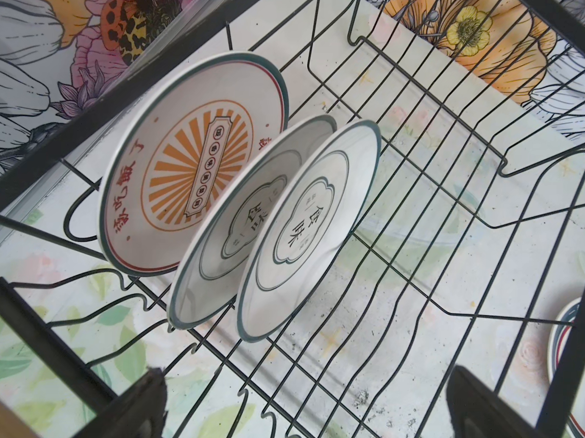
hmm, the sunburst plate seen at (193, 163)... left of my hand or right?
Should be left.

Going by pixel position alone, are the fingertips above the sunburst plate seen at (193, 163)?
No.

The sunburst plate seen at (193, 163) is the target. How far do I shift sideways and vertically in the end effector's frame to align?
Shift 8.2 cm to the left and 3.0 cm up.

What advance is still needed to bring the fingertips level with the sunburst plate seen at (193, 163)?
That'd be 14.6 cm.

